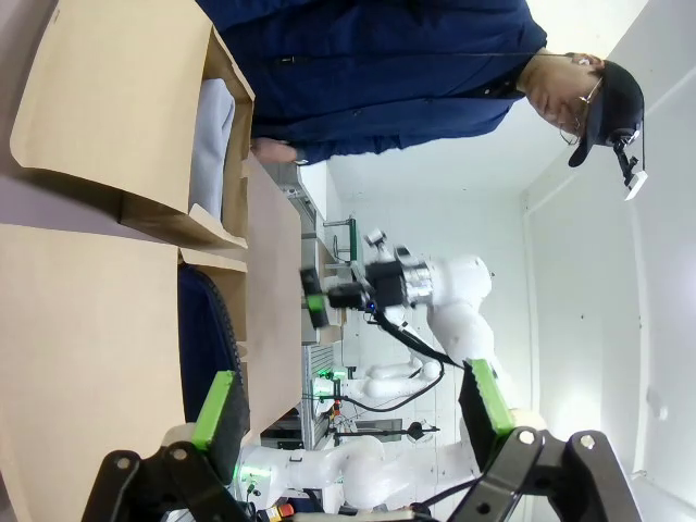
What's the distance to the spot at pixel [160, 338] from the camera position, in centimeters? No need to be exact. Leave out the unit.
31

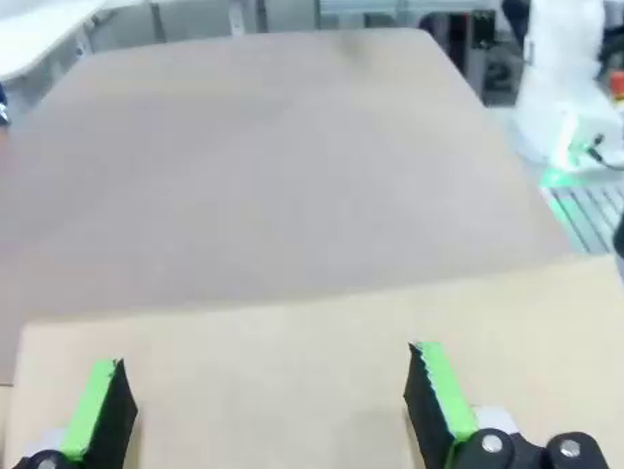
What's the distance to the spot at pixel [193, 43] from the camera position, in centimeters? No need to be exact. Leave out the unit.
75

